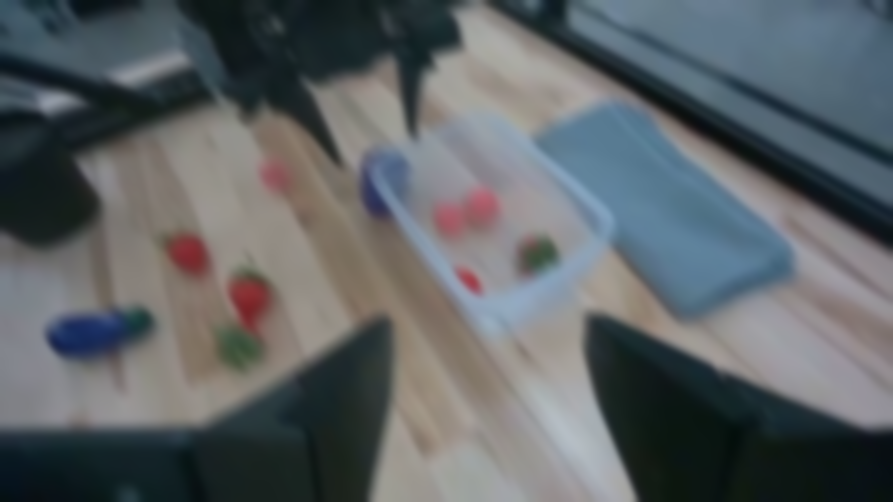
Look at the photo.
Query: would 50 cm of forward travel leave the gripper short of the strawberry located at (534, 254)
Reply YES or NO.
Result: NO
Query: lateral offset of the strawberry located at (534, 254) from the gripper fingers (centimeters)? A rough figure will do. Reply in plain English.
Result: Something like 6 cm to the right.
